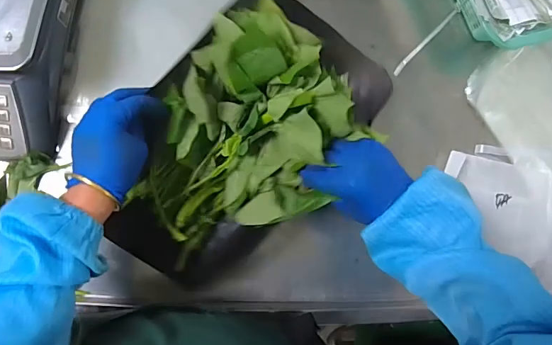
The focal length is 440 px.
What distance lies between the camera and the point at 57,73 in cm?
47.1

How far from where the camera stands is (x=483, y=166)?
59.8cm

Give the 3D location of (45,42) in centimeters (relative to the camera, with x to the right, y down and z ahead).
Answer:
(-25.7, -15.7, 43.5)

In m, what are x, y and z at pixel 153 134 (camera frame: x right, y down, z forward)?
(-0.139, -0.045, 0.484)

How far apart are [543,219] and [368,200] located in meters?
0.372

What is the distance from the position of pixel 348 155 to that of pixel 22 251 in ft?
1.057

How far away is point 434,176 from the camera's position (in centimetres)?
40.1

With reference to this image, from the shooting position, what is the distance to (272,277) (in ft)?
1.800

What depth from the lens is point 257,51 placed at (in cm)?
42.5

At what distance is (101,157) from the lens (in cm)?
36.2

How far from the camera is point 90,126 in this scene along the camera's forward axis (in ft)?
1.227

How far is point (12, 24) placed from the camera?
40.1cm

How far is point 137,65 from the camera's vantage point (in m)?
0.520

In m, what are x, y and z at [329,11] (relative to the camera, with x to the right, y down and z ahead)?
(0.080, -0.222, 0.572)

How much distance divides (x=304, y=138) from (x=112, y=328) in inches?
10.63
